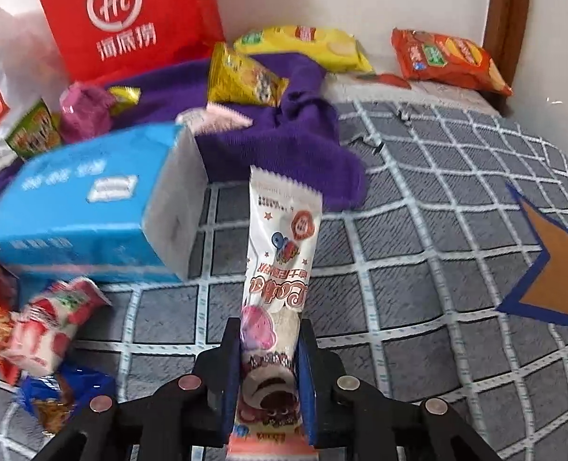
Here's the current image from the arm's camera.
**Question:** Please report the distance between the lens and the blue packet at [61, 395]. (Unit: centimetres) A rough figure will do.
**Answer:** ~10 cm

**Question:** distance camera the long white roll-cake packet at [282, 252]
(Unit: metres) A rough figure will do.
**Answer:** ~0.12 m

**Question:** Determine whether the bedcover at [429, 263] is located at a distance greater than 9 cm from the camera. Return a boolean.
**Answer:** true

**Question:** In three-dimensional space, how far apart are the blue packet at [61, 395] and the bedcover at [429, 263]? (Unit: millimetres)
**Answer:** ~209 mm

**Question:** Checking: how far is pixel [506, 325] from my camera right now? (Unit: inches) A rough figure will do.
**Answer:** ~5 in

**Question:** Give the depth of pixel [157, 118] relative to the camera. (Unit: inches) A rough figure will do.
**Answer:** ~11 in

